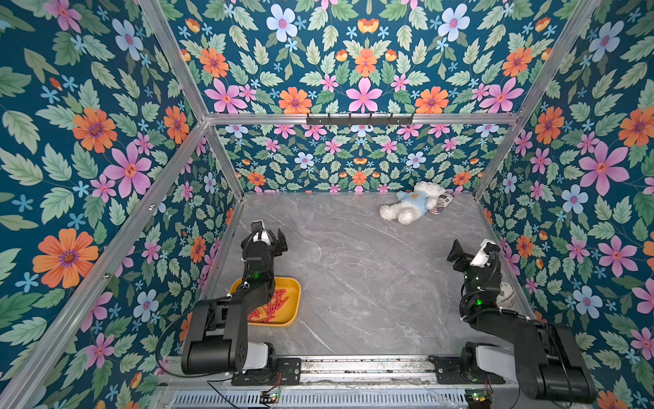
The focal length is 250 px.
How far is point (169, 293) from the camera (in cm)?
80.2
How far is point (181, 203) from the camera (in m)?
0.858
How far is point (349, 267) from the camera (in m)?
0.981
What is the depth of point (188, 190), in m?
0.893
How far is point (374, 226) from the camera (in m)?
1.103
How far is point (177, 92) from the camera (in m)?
0.825
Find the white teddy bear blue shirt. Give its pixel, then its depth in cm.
(409, 206), 108.4 cm
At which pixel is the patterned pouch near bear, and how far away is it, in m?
(444, 199), 1.159 m
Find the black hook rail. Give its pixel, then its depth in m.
(313, 120), 0.934 m
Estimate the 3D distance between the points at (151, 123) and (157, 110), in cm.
5.5
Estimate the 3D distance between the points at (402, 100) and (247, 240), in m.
0.739
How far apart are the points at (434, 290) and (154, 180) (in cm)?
98.0
